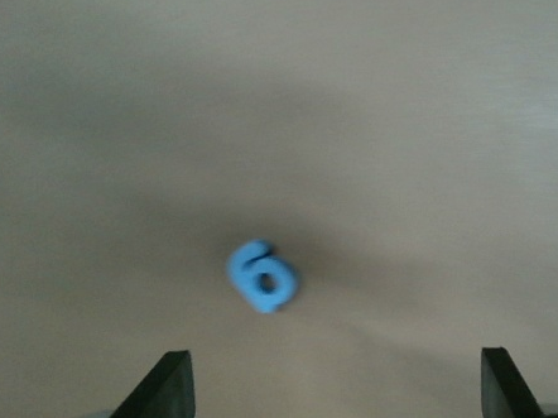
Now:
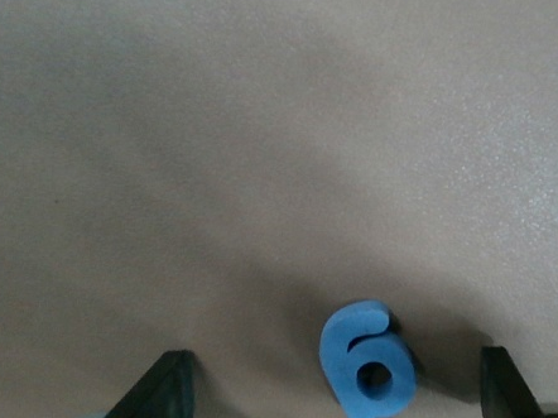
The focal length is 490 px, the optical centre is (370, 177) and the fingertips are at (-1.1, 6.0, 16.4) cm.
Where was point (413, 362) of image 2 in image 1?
[290, 270]
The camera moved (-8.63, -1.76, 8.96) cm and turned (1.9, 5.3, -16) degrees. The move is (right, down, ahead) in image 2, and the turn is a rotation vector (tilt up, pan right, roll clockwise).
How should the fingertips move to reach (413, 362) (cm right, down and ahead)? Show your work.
In image 1: (290, 270)
Lens distortion: small
Without the rotation = (290, 270) rotated by (-1.9, -5.3, 16) degrees = (217, 256)
Disparity in x = 217 − 413 = -196 px
Pixels from centre = 217 − 370 = -153 px
Depth = (focal length × move right − pixels from centre × move ahead) ÷ disparity = (490 × (-8.63) − (-153) × 8.96) ÷ (-196) = (-4228.7 − (-1370.88)) ÷ (-196) = -2857.82 ÷ (-196) = 14.6 cm
Right of the camera = (x − centre x) × depth ÷ focal length = (413 − 370) × 14.6 ÷ 490 = 1.3 cm
Down from the camera = (y − centre y) × depth ÷ focal length = (362 − 177) × 14.6 ÷ 490 = 5.5 cm
From the fingertips = (right, down, depth) − fingertips = (1.3, 5.5, 14.6) − (-1.1, 6.0, 16.4) = (2.4, -0.5, -1.8) cm
Would closing now pinch that exact spot? maybe
